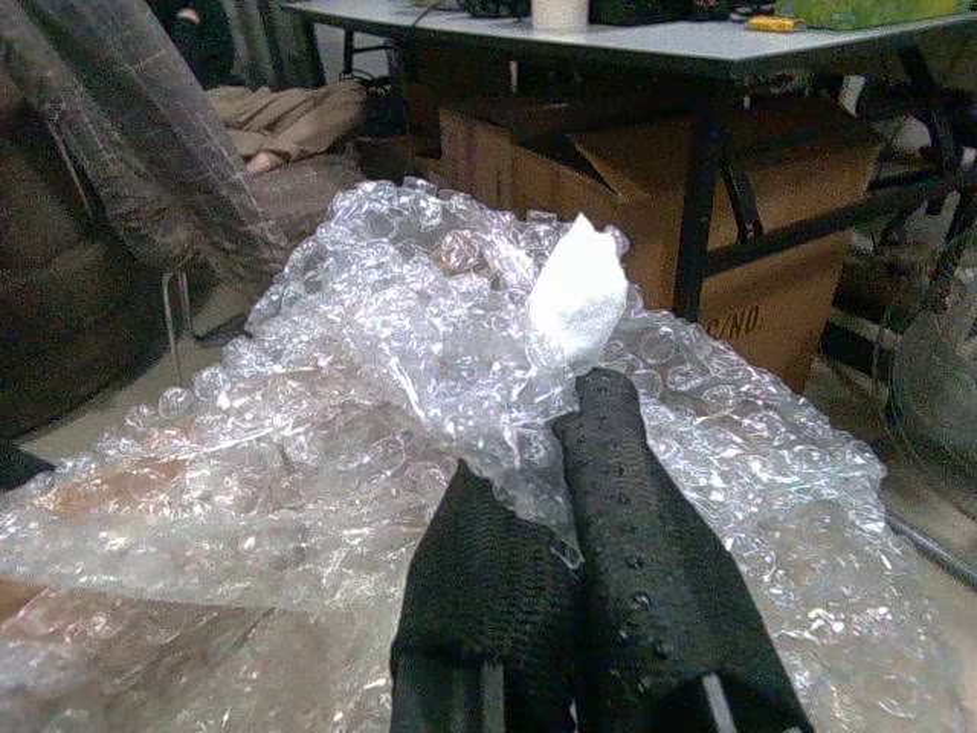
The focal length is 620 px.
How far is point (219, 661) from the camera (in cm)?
12.0
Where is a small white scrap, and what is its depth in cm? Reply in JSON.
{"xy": [579, 289], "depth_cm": 8.7}
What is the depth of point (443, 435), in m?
0.068
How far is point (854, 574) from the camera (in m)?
0.097
